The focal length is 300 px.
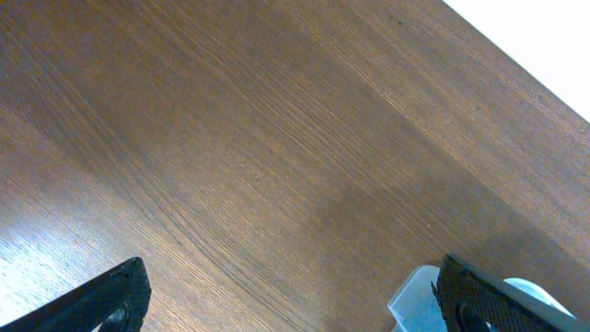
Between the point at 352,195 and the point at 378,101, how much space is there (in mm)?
116

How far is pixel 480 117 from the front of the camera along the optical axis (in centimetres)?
36.3

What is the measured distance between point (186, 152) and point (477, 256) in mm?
358

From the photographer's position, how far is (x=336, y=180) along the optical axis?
1.129 ft

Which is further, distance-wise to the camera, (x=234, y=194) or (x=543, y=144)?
(x=543, y=144)

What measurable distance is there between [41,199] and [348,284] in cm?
34.9

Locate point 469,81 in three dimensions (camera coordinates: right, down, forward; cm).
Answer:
(21.3, -10.5, 36.5)

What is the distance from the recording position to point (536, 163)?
0.363m

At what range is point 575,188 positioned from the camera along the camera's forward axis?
36.4 centimetres

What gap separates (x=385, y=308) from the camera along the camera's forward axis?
0.337 metres

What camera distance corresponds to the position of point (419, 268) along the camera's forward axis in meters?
0.343

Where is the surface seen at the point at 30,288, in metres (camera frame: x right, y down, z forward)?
(-0.280, 0.128, 0.313)

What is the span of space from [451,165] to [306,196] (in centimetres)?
17.7

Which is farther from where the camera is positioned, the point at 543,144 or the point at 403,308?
the point at 543,144

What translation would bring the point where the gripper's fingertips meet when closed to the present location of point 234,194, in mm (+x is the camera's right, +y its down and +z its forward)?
(-68, -3, 240)

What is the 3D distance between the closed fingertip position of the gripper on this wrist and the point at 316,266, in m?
0.253

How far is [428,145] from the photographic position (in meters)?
0.355

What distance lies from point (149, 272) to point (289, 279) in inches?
5.96

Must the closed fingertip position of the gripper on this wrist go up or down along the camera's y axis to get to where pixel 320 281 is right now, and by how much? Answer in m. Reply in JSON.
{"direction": "down", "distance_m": 0.095}

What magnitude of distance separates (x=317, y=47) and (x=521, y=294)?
336 millimetres

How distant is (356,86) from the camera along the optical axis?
35.5 cm

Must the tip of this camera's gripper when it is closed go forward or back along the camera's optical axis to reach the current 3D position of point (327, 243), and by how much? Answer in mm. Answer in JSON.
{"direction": "forward", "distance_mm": 243}

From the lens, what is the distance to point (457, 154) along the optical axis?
1.170 ft

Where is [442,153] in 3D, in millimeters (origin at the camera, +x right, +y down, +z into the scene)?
(174, -16, 355)
